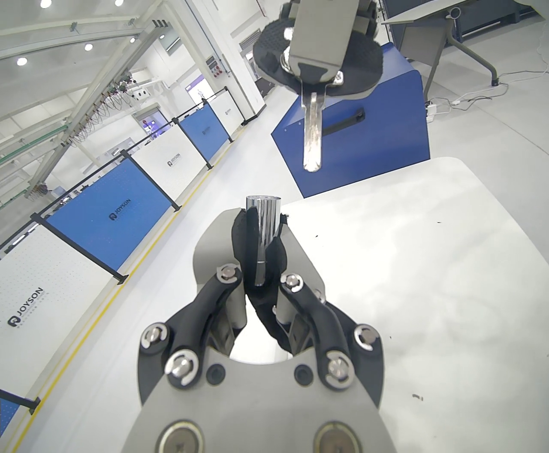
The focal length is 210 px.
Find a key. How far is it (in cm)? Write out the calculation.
Pixel: (311, 99)
Edges: (310, 171), (313, 91)
Span in the image = √((313 − 310)² + (171 − 91)²) = 80 px
Actual span ≈ 3.3 cm
Distance from the camera = focal length × actual span / span in the image = 210 × 3.3 / 80 = 8.7 cm
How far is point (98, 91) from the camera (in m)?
4.252
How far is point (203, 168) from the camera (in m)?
4.447
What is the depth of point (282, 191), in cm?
208.6
